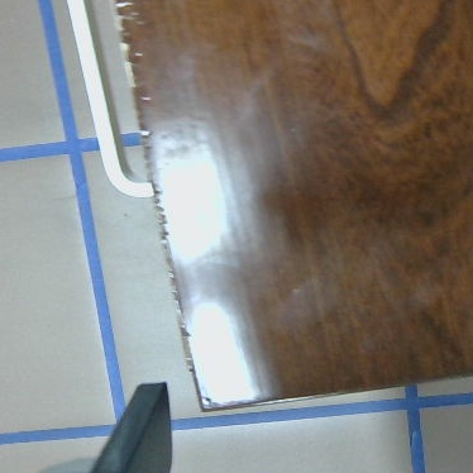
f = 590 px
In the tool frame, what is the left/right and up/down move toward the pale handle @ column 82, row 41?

Left by 12.1 centimeters, then up by 11.2 centimeters.

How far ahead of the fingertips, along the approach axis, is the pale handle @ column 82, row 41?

14.3 centimeters.

